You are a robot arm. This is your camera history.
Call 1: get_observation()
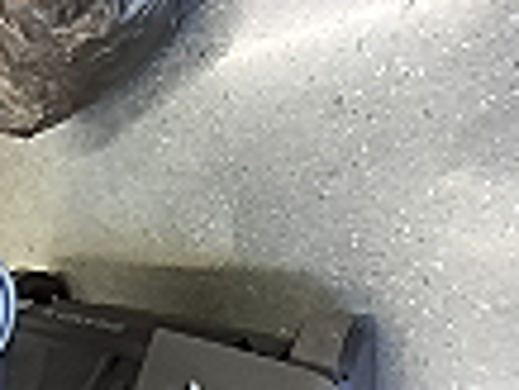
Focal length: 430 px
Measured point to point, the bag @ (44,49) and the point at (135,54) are 10.6 cm apart.
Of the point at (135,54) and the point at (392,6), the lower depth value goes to the point at (392,6).
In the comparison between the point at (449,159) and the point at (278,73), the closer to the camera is the point at (449,159).
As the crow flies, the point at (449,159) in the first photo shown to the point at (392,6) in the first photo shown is 17.8 cm.
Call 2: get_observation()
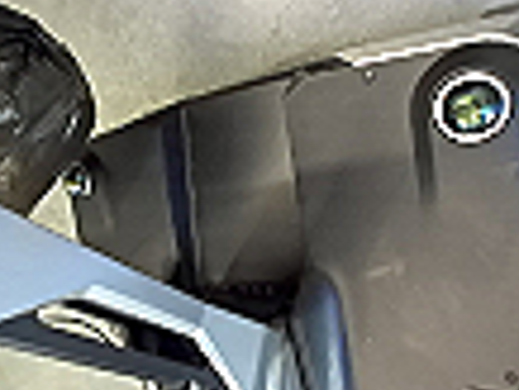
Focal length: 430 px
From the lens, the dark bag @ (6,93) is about 40.5 cm away.
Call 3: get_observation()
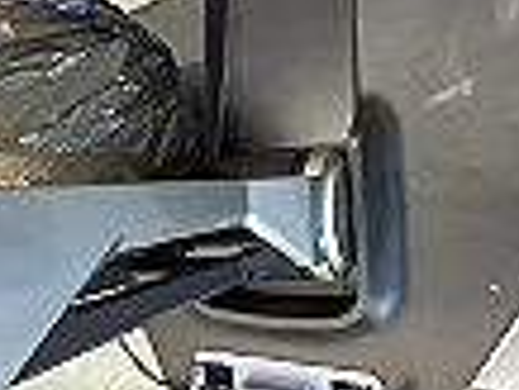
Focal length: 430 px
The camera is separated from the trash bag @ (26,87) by 30.2 cm.
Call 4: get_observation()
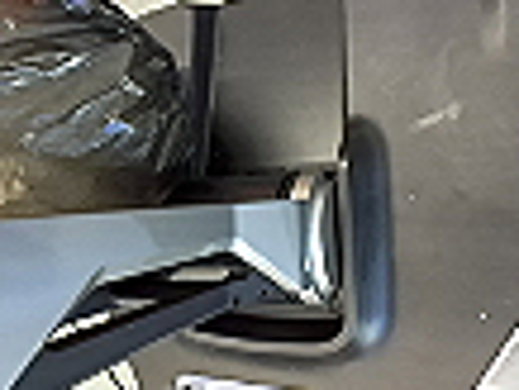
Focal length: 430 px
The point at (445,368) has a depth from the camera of 35.3 cm.
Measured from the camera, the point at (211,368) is 46.9 cm away.
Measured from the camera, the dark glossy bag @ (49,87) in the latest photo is 30.9 cm away.
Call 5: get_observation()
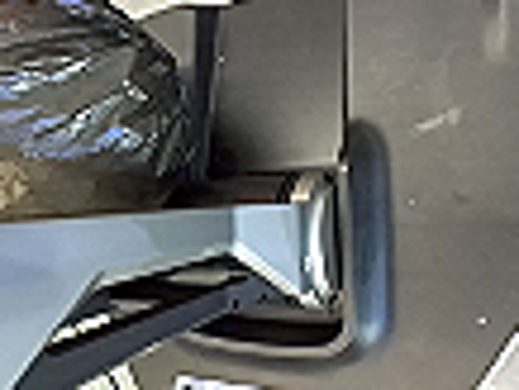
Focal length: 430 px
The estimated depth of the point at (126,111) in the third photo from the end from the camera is 34.8 cm.
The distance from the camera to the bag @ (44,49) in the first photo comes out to 53.5 cm.
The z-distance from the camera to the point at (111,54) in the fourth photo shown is 34.3 cm.
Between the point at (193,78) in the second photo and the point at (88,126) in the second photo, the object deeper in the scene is the point at (193,78) in the second photo.
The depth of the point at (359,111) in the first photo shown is 50.3 cm.
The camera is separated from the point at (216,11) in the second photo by 75.0 cm.
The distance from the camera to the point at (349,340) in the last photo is 35.9 cm.
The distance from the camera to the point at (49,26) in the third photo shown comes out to 31.9 cm.
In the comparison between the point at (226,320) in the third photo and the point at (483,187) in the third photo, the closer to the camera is the point at (483,187) in the third photo.
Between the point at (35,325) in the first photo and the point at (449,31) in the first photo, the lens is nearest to the point at (449,31) in the first photo.
